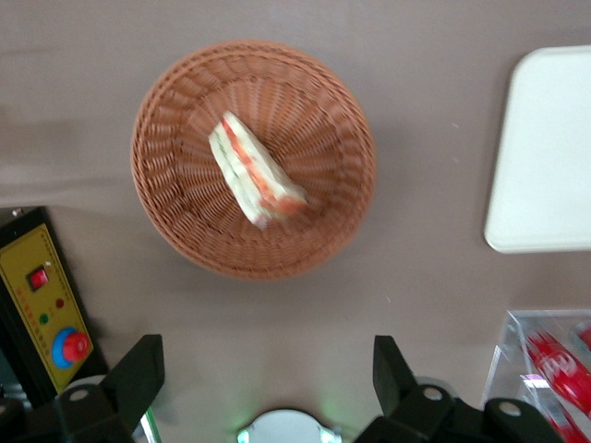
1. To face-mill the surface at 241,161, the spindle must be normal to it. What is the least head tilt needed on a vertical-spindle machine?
About 50 deg
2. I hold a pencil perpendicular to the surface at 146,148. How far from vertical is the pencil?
About 62 deg
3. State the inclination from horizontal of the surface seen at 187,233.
About 62 deg
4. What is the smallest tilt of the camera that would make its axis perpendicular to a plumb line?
About 67 deg
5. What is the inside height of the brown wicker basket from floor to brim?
About 44 millimetres
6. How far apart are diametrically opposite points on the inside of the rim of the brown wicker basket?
About 275 millimetres
